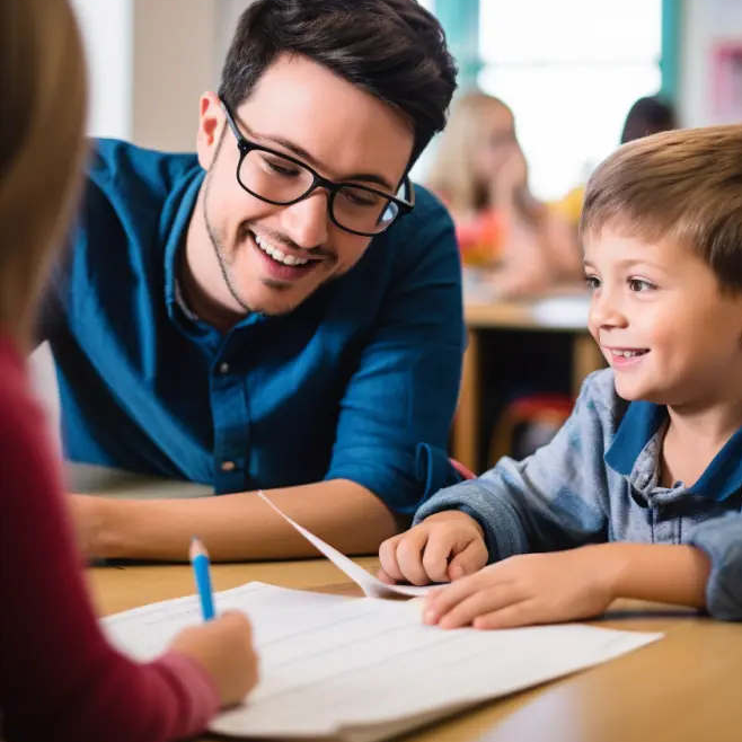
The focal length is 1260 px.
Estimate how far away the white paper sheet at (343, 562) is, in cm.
94.1
